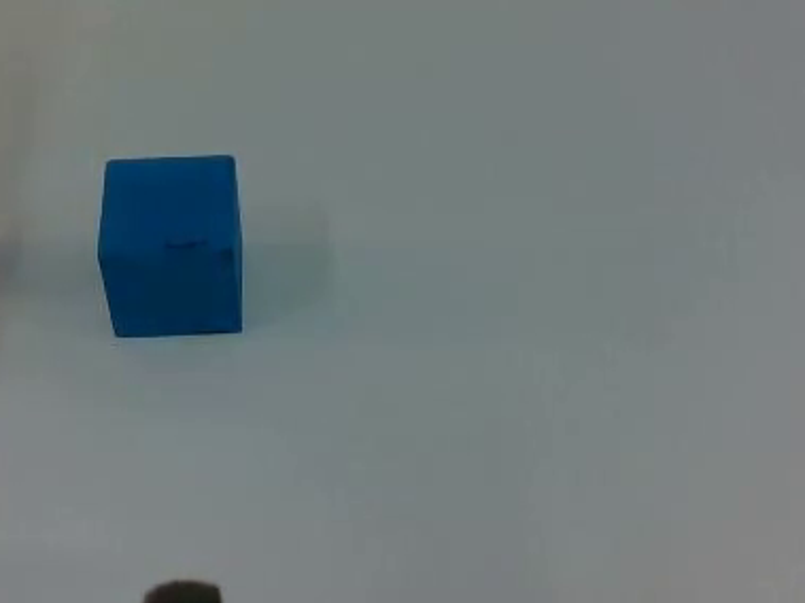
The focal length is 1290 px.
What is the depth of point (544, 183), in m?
0.548
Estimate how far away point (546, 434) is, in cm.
46.5
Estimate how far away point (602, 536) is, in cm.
43.7
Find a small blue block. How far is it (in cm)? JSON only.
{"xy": [168, 251], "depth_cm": 46.3}
